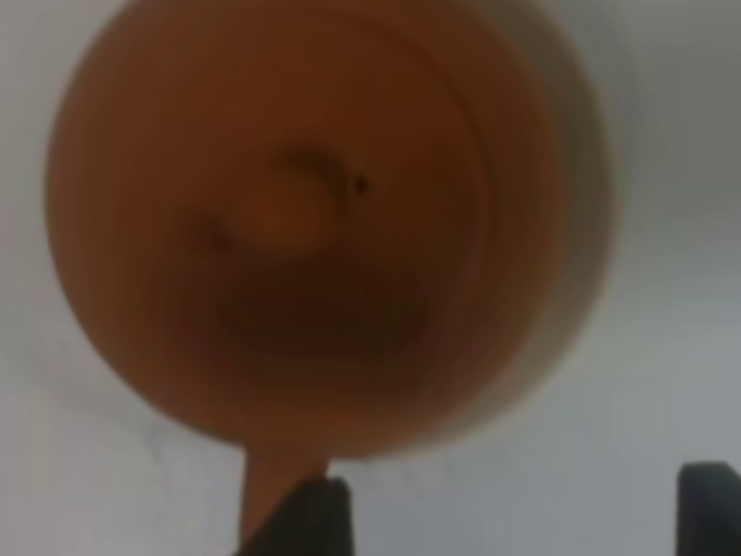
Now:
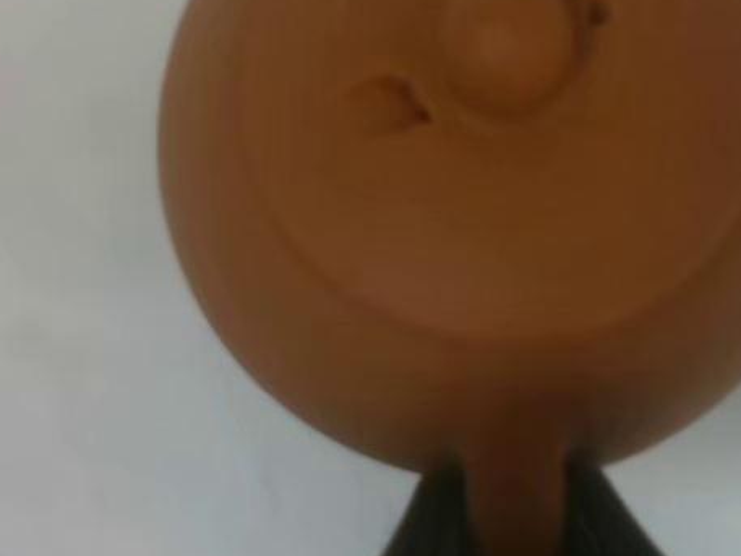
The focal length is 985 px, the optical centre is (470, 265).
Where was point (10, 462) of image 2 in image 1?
out of view
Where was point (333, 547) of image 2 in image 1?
[224, 499]
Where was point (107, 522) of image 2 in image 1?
out of view
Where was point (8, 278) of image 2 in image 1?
out of view
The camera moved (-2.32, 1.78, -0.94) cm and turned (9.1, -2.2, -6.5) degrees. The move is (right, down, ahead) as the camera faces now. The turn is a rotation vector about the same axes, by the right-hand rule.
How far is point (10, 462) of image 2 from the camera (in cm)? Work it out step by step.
Same point in image 1: out of view, so can't triangulate
Depth by eye ≈ 22.6 cm
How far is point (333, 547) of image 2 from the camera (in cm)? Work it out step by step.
Same point in image 1: (224, 499)
Lens distortion: small
Without the rotation = (224, 499) rotated by (-9.1, 2.2, 6.5) degrees = (218, 640)
Parallax in x = 218 − 333 = -115 px
Pixels from centre = 218 − 470 = -252 px
Depth = (focal length × move right − pixels from centre × move ahead) ÷ parallax = (985 × (-2.32) − (-252) × (-0.94)) ÷ (-115) = (-2285.2 − 236.88) ÷ (-115) = -2522.08 ÷ (-115) = 21.9 cm
